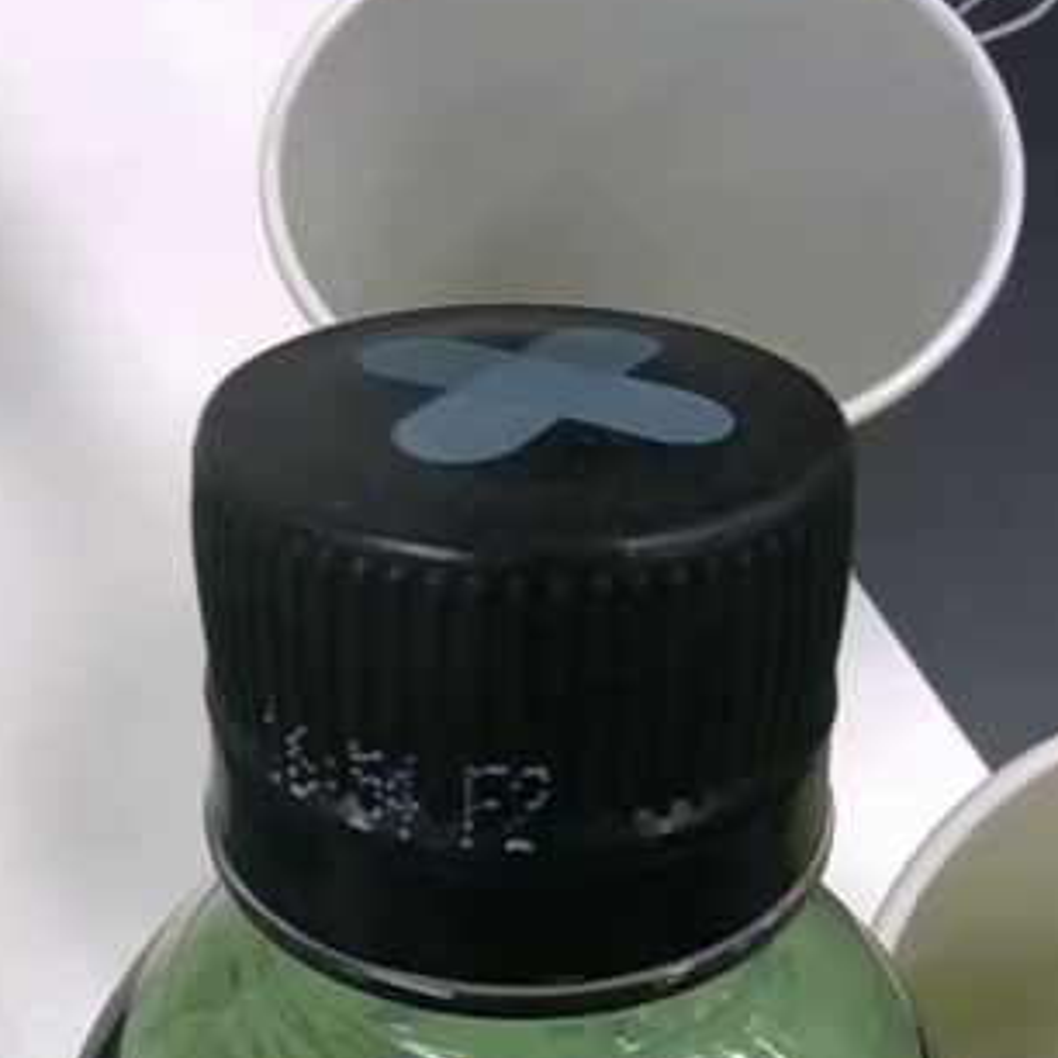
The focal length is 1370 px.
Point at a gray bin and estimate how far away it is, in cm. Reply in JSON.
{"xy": [644, 136], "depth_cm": 48.5}
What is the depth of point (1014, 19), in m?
1.709
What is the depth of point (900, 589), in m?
1.371
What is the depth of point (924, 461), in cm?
143.5
